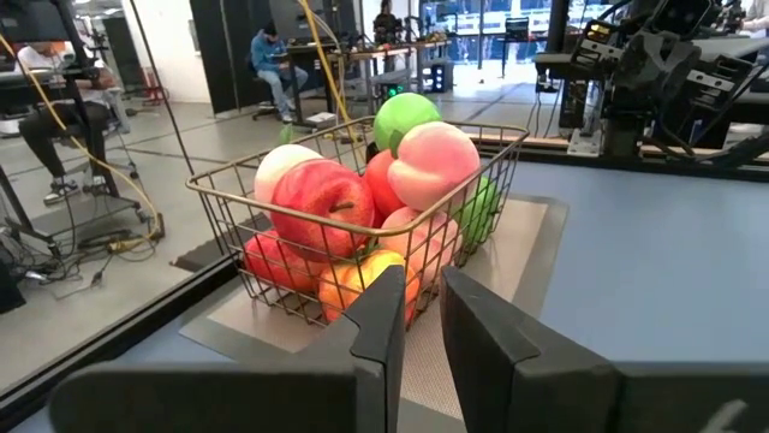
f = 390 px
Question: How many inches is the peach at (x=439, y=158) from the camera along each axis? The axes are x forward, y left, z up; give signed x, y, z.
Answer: (12.3, -1.6, 2.0)

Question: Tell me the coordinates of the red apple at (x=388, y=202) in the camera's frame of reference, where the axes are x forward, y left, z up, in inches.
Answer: (14.3, 0.0, 0.7)

